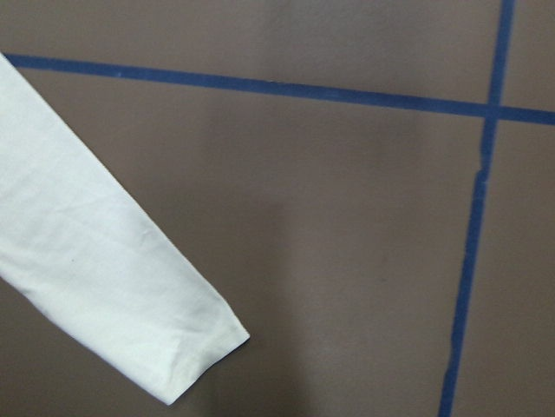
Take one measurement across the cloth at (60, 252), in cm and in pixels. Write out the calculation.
Real size ≈ 12.4 cm
Edge pixels: (19, 290), (127, 193)
Size in the image = sqrt((127 - 19)^2 + (290 - 193)^2) = 145 px
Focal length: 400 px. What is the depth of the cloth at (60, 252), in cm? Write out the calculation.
Depth = focal length * real size / size in the image = 400 * 12.4 / 145 = 34.2 cm
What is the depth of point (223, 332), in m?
0.323
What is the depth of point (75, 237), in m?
0.327
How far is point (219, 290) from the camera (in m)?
0.324
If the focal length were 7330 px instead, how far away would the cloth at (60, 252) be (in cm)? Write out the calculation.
Depth = focal length * real size / size in the image = 7330 * 12.4 / 145 = 626.8 cm
